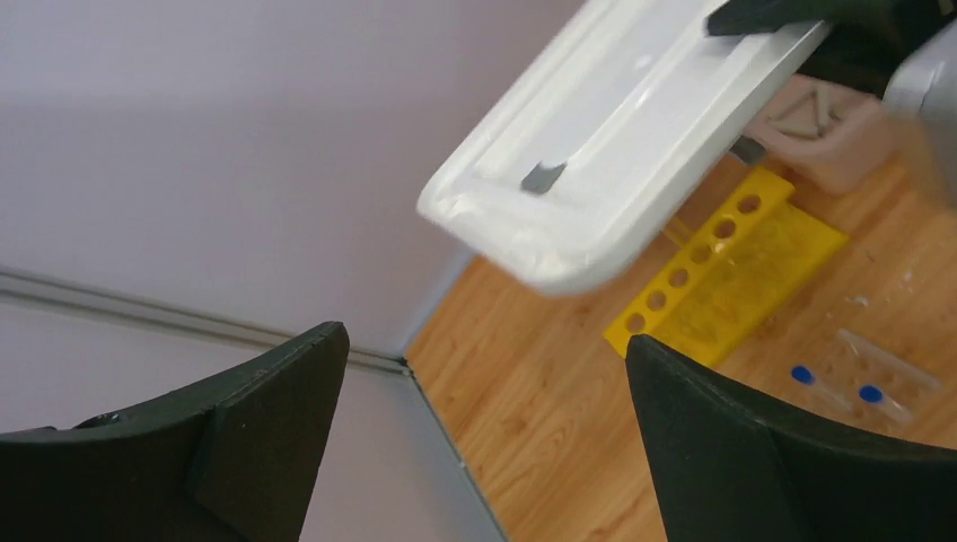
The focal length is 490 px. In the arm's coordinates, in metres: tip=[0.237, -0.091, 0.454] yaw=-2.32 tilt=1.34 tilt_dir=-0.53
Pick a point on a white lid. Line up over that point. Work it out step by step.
White lid: at (626, 110)
Where the gripper would land: (809, 432)
Error right in the picture ≈ 0.013 m, ignoring height (the point only appears left of the landing spot because of the viewpoint)
Error up in the picture ≈ 0.137 m
Picture right, in the arm's axes = (cos(yaw), sin(yaw)) = (cos(-2.32), sin(-2.32)) = (-0.681, -0.732)
Picture up, in the arm's axes = (-sin(yaw), cos(yaw)) = (0.732, -0.681)
Move = error right × picture right + error up × picture up = 0.013 × (-0.681, -0.732) + 0.137 × (0.732, -0.681) = (0.091, -0.103) m
Goal = tip + move = (0.237, -0.091) + (0.091, -0.103) = (0.328, -0.194) m
Distance to move = √(0.091² + (-0.103)²) = 0.137 m
Already lined up (within 0.02 m)? 0.137 ≥ 0.02, so no
